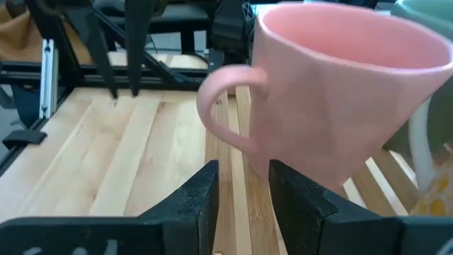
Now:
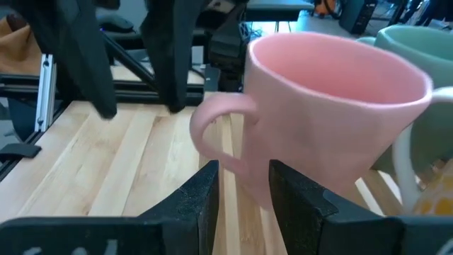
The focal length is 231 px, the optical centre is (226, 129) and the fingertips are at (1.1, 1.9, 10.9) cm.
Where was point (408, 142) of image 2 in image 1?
[425, 117]
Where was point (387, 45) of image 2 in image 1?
[406, 15]
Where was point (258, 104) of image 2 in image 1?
[269, 76]
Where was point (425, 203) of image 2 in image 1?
[440, 182]
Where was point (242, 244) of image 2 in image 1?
[251, 223]
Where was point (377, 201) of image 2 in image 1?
[389, 182]
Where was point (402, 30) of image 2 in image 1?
[422, 0]
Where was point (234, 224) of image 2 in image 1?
[242, 204]
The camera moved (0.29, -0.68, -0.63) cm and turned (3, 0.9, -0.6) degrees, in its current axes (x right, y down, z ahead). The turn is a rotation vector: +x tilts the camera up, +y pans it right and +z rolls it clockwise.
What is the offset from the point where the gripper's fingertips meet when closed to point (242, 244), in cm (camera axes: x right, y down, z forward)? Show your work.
Same point in image 1: (251, 223)
Lens distortion: small
Without the rotation = (251, 223) rotated by (-3, -0.9, 0.6) degrees = (247, 238)
Disparity in y = 238 - 244 = -6 px, too small to triangulate
Depth: about 14.4 cm
Right of the camera = (x - centre x) * depth / focal length = (242 - 226) * 14.4 / 231 = 1.0 cm
Down from the camera = (y - centre y) * depth / focal length = (244 - 129) * 14.4 / 231 = 7.2 cm
From the fingertips = (right, down, depth) - fingertips = (1.0, 7.2, 14.4) - (1.1, 1.9, 10.9) = (-0.1, 5.3, 3.5) cm
Would closing now pinch that exact spot? no
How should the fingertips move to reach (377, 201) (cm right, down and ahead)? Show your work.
Same point in image 1: (389, 182)
Lens distortion: small
Without the rotation = (389, 182) rotated by (-3, -0.9, 0.6) degrees = (385, 196)
Disparity in x = 385 - 377 = 8 px, too small to triangulate
Depth: about 17.3 cm
Right of the camera: about 11.5 cm
Down from the camera: about 5.5 cm
From the fingertips = (right, down, depth) - fingertips = (11.5, 5.5, 17.3) - (1.1, 1.9, 10.9) = (10.4, 3.6, 6.4) cm
Would closing now pinch that exact spot? no
